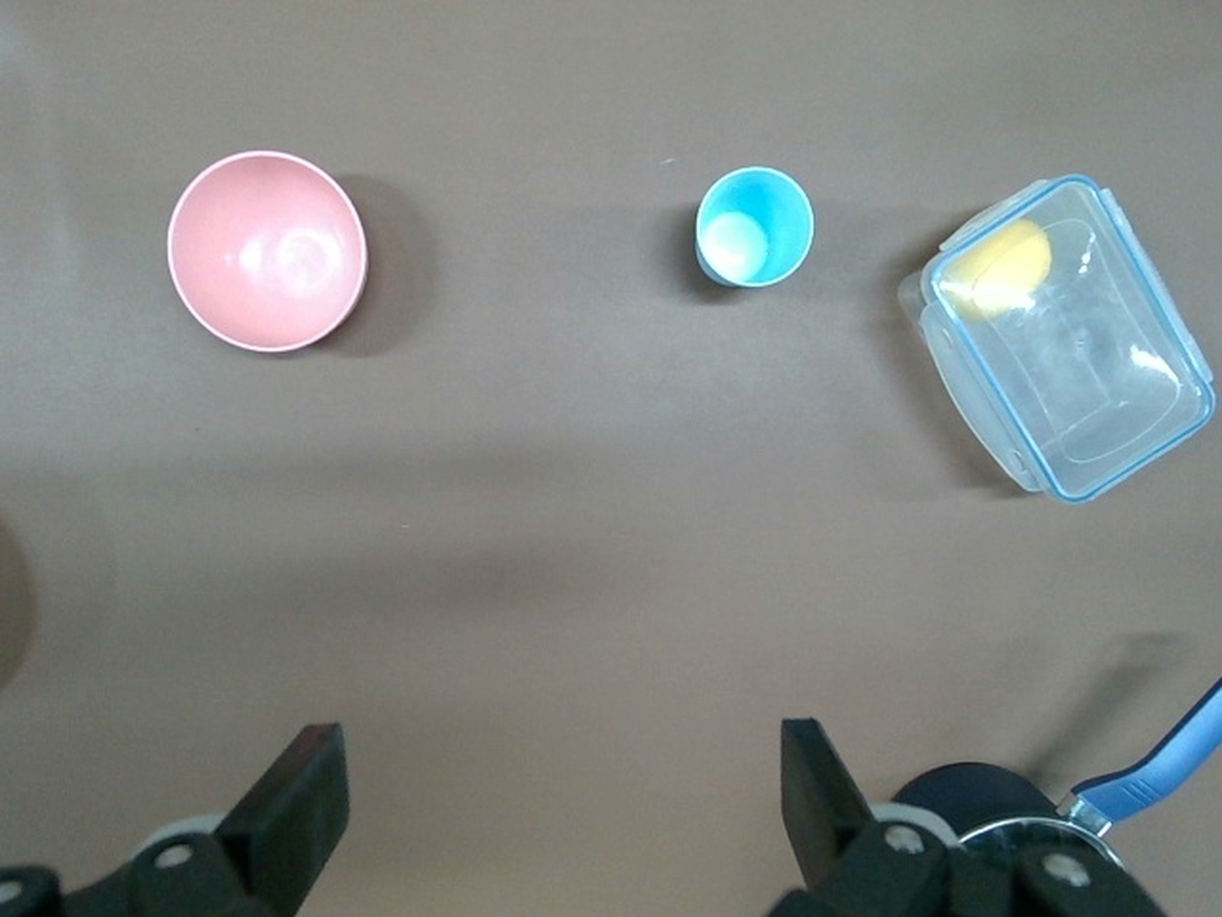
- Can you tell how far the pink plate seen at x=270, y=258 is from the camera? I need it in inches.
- Approx. 21.6 in
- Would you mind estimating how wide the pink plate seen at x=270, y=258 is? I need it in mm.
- Approx. 135 mm
